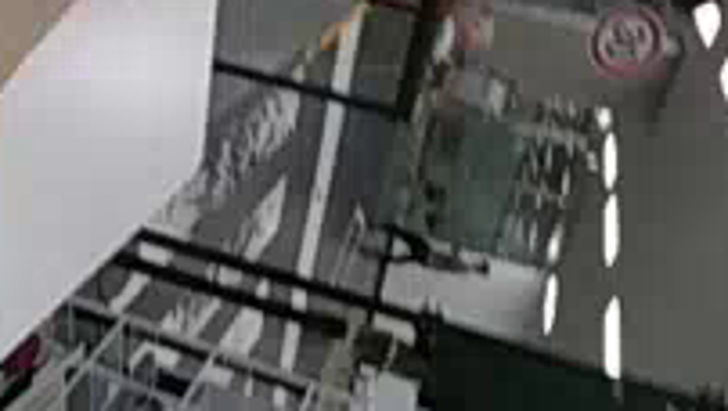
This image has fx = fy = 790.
Is the spot at <589, 394> further away from the camera than the spot at <600, 45>? (yes/no)
=> no
What depth would a depth sensor at the camera report for the spot at <304, 59>?
=> roughly 4.67 meters
depth from camera for the spot at <48, 340>
=> roughly 2.16 meters
Which would the camera see as farther away: the spot at <488, 347> or the spot at <221, 182>?
=> the spot at <221, 182>
Camera distance of the spot at <434, 84>?
=> roughly 2.38 meters
How far is the spot at <488, 347> to the spot at <589, 394>?
=> roughly 0.30 meters
how far is the spot at <221, 182> from the spot at <600, 45> in real life
=> roughly 3.10 meters
